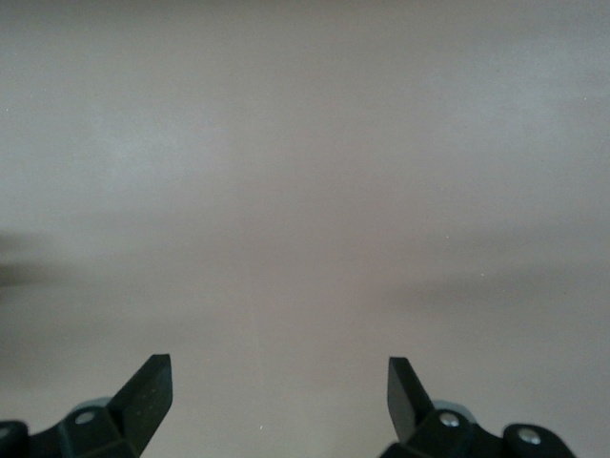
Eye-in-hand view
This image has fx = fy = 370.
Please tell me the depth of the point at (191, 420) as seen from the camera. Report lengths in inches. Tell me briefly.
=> It's roughly 24 inches from the lens.
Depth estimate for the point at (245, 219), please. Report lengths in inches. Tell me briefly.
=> Close to 22 inches.
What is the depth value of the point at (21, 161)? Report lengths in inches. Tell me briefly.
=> Looks like 22 inches.
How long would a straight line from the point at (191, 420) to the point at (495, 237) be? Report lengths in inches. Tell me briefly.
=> About 22 inches apart.
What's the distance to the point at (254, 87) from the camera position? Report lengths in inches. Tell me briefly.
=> I'd say 21 inches.
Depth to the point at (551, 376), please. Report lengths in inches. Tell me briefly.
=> Estimated at 22 inches.
